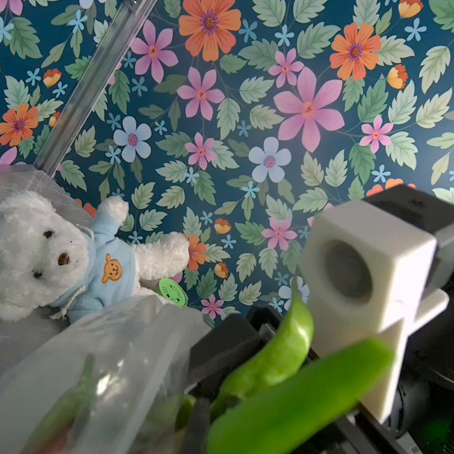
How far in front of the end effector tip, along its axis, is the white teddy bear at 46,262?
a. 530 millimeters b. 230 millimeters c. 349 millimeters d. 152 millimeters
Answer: b
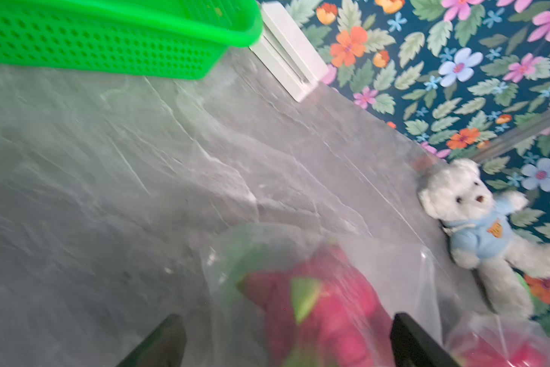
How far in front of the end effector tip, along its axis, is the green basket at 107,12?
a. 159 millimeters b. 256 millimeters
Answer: a
